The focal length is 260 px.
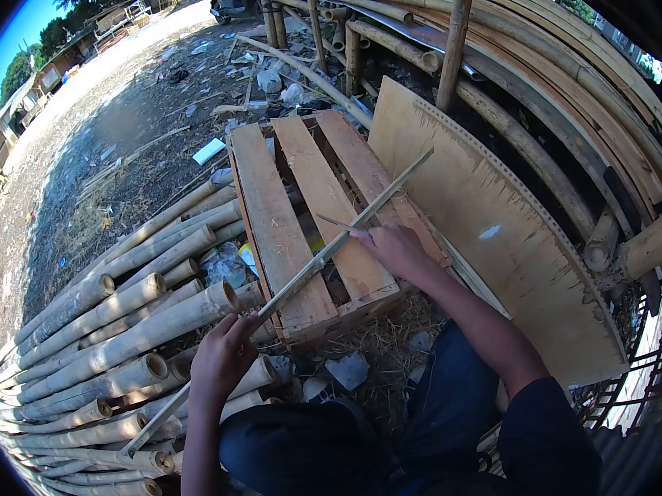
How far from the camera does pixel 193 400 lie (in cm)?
26.5

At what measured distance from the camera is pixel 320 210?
51.3 centimetres

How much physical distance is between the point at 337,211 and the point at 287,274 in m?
0.170

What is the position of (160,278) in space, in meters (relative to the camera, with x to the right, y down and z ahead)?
(-0.610, 0.112, 0.757)

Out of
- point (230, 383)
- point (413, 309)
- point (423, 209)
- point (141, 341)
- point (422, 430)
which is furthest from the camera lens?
point (423, 209)

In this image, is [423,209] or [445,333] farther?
[423,209]

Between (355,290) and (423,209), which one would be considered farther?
(423,209)

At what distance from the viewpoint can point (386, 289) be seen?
1.432 ft

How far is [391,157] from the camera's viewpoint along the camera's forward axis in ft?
2.983

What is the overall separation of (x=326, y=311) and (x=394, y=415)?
0.528m

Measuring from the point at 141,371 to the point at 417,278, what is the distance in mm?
704

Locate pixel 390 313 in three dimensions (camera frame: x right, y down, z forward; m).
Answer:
(0.183, 0.201, 0.751)

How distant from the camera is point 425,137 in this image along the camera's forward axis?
2.358 feet

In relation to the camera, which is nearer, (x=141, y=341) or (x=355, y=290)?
(x=355, y=290)

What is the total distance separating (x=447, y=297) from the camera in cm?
36.1

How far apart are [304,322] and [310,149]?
16.79 inches

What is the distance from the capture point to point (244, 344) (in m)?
0.356

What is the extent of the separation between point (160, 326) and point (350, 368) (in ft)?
1.747

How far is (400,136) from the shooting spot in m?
0.818

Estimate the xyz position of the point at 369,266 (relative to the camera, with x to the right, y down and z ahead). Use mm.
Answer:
(69, 33, 457)

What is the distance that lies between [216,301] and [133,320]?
565mm

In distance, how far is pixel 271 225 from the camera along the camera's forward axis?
0.478 metres

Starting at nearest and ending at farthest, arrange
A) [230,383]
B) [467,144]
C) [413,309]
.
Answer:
[230,383], [467,144], [413,309]
